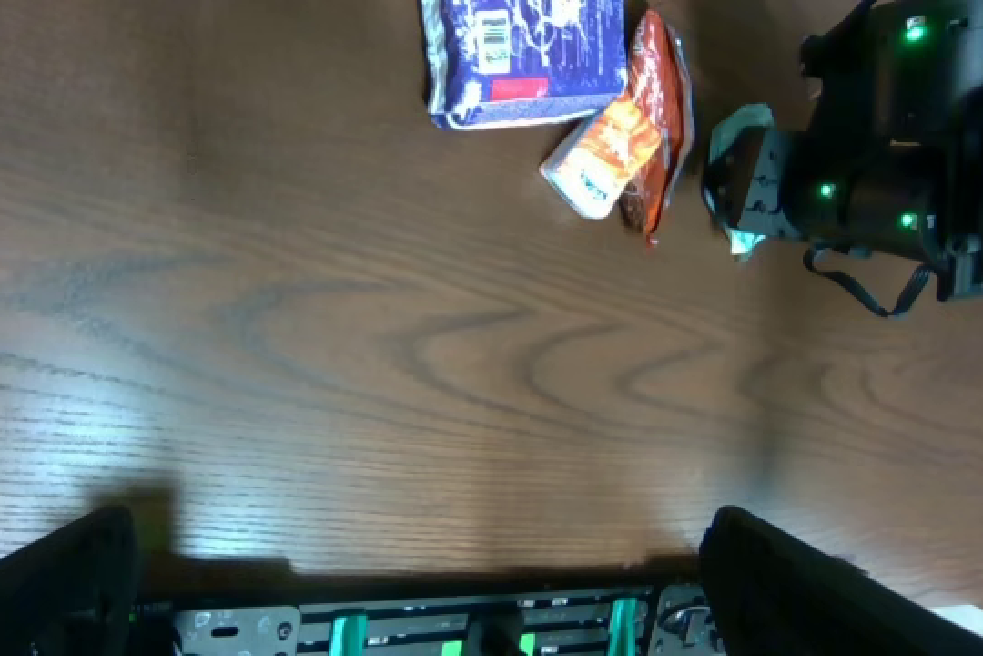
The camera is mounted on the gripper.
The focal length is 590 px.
### Relative to where the hand is now, is the purple packet left or right?
right

### Relative to the gripper's current aim, how far over and up or down is the barcode, in cm? Number only. Count left and down as positive.
[-4.4, -6.1]

### Need the vertical delta between the gripper's pointing axis and the purple packet in end-effector coordinates. In cm, please. Number only. Positive means down.
-6.3

### Robot, how far forward along the gripper's pointing direction is the purple packet from your fingertips, in cm? Number only.
31.2

### Report the depth value at the barcode. In cm, please. Number only.
33.9

